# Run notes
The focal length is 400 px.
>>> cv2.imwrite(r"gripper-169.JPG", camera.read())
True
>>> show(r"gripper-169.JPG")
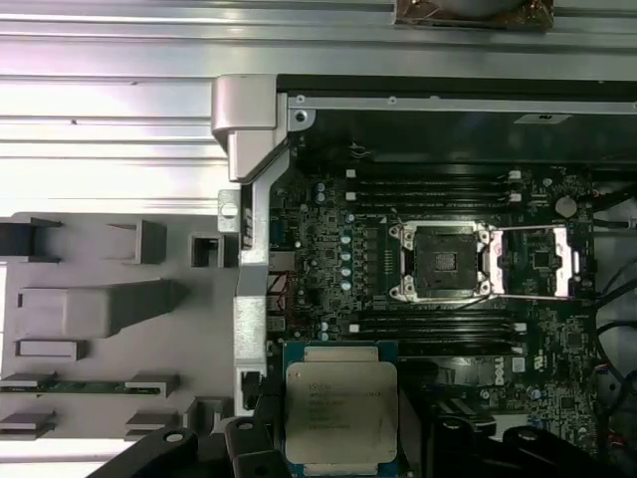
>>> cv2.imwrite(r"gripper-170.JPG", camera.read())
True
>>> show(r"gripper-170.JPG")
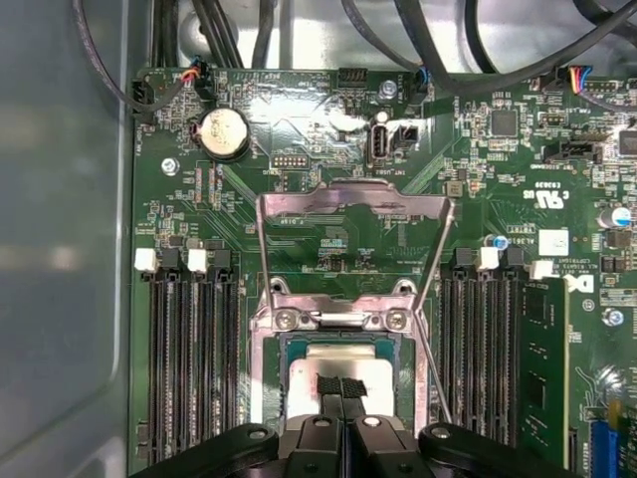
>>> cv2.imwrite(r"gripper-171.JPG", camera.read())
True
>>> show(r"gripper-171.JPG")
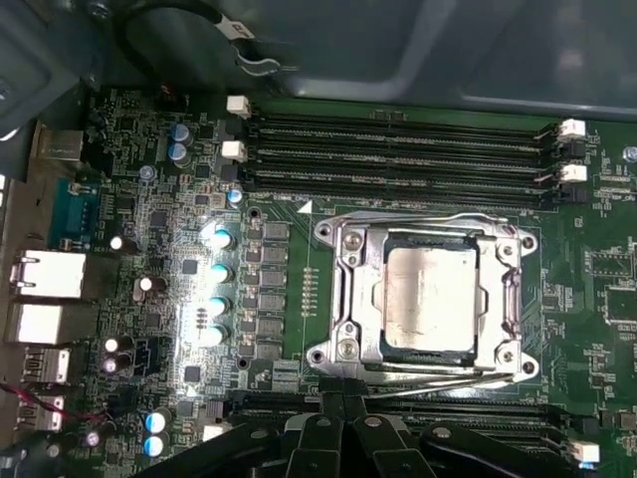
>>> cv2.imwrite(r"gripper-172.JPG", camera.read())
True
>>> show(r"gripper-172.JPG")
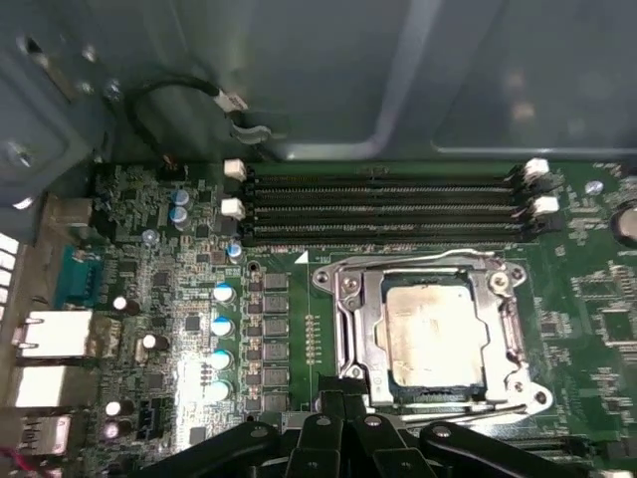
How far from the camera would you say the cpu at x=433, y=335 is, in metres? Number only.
0.174
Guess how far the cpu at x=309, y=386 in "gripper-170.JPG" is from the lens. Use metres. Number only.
0.159
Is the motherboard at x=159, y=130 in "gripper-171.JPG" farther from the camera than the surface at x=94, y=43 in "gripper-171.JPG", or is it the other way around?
motherboard at x=159, y=130 in "gripper-171.JPG"
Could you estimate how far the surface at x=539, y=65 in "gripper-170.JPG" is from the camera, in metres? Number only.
0.167
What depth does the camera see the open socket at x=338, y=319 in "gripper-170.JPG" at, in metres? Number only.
0.166
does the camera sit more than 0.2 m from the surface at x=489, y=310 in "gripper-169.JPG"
yes
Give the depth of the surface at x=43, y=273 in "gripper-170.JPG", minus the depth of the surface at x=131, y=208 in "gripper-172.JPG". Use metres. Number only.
-0.078
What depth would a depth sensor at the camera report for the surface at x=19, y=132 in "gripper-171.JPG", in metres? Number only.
0.146
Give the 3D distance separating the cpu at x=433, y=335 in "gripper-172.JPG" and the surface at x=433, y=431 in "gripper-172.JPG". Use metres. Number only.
0.072
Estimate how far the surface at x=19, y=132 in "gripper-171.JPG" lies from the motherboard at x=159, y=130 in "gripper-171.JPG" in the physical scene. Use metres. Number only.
0.055
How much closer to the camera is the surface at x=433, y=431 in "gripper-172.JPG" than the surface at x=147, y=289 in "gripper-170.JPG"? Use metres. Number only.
0.064
